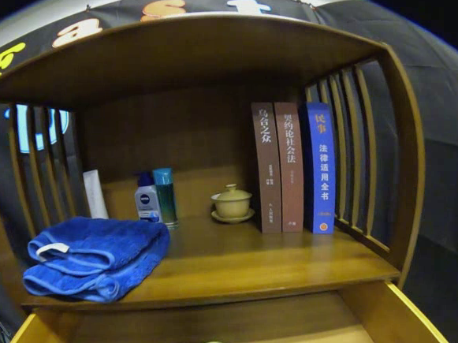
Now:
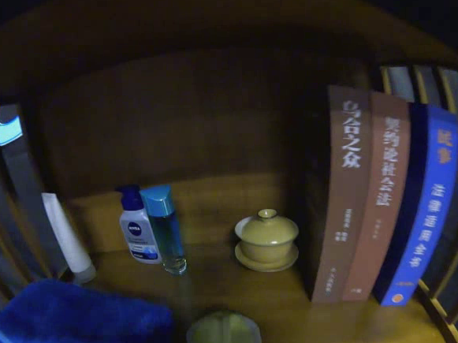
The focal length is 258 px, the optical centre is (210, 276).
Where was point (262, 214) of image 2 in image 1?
[228, 186]
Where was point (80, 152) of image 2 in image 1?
[110, 152]
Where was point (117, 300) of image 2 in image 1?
[135, 221]
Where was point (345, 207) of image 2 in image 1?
[268, 164]
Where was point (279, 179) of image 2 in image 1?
[240, 170]
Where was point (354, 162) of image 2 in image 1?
[267, 139]
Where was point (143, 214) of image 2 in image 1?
[151, 187]
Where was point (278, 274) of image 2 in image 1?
[242, 225]
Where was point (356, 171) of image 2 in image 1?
[270, 144]
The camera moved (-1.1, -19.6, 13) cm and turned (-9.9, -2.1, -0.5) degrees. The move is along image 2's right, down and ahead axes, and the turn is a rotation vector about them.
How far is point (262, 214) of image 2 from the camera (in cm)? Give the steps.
In image 1: (228, 186)
Lens distortion: too large to triangulate
Estimated depth ≈ 31.5 cm
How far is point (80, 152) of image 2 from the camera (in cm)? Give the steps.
In image 1: (110, 152)
Lens distortion: too large to triangulate
Estimated depth ≈ 31.2 cm
